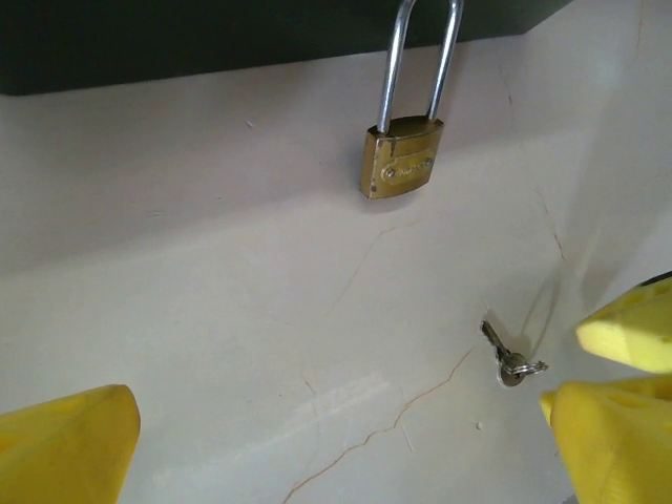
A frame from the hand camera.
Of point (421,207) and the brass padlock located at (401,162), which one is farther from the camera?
point (421,207)

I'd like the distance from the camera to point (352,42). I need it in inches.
It's roughly 6.1 inches from the lens.

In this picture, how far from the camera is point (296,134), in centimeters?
It's roughly 15.2 centimeters from the lens.

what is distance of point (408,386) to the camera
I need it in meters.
Approximately 0.164 meters.

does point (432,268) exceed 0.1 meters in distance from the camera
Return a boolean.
True

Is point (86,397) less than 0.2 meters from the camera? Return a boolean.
True

